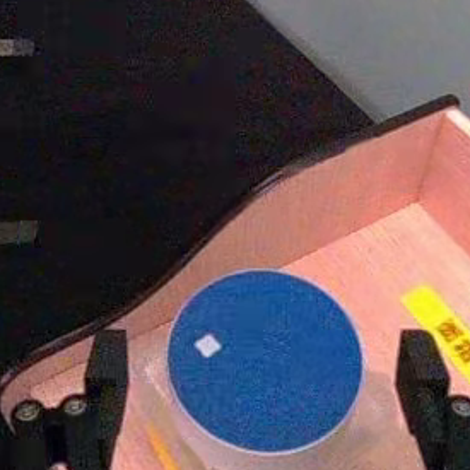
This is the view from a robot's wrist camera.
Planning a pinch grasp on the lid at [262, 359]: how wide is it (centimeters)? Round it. Around 5 cm.
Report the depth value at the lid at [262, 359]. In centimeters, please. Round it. Around 18 cm.
